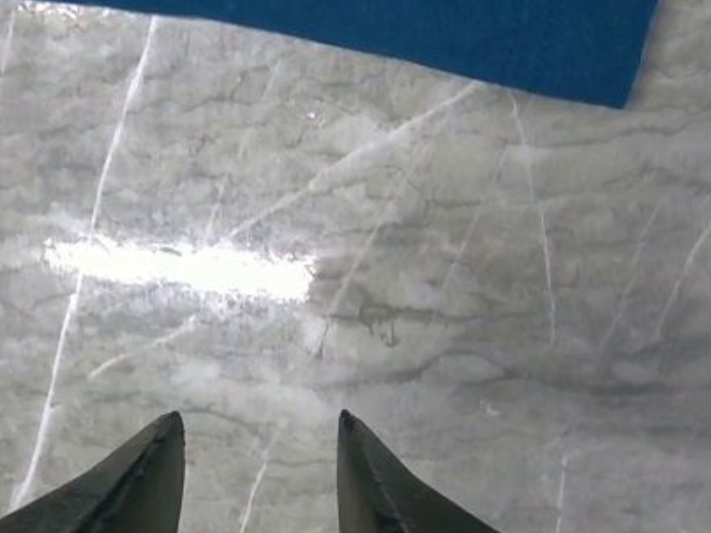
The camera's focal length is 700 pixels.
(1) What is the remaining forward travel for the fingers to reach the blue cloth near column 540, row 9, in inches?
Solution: 2.8 in ahead.
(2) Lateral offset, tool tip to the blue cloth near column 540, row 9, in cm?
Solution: Roughly 6.1 cm to the right for the blue cloth near column 540, row 9.
